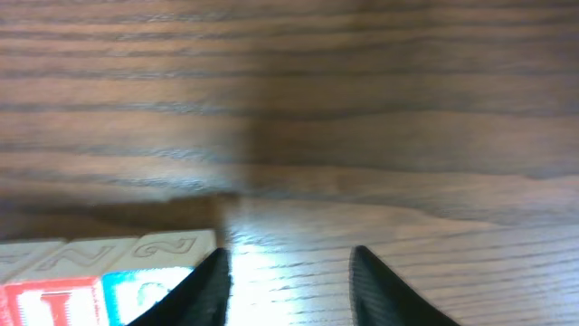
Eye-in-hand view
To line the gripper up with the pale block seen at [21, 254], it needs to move 0.099 m left.
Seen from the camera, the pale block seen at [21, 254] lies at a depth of 0.108 m.
